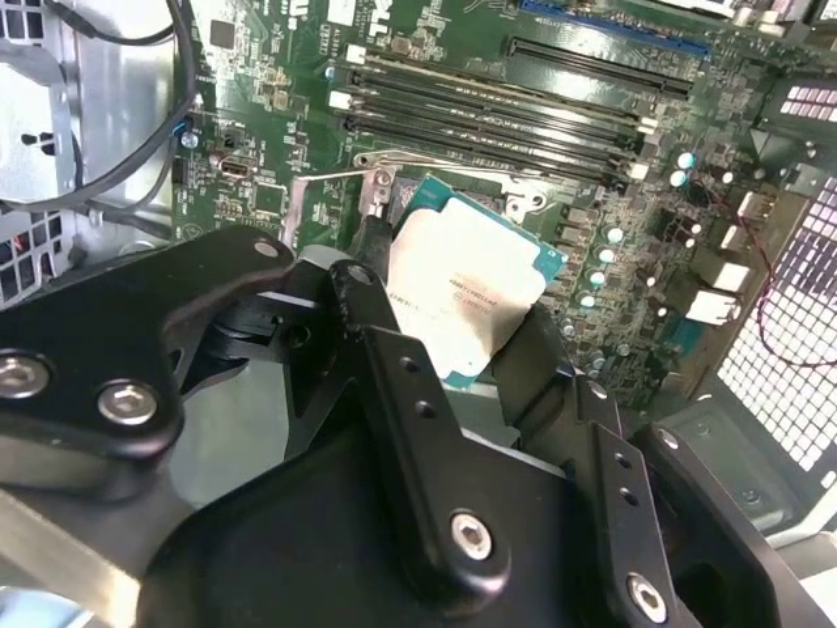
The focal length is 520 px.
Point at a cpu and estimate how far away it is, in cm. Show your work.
Pixel: (459, 293)
Endpoints: (391, 249), (518, 326)
Span in pixels = √((518 − 391)² + (326 − 249)²) = 149 px
Physical span ≈ 4.2 cm
Depth = focal length × physical span ÷ span in pixels = 520 × 4.2 ÷ 149 = 14.7 cm
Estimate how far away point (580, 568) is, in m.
0.07
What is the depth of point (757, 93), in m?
0.26
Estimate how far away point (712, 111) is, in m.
0.26
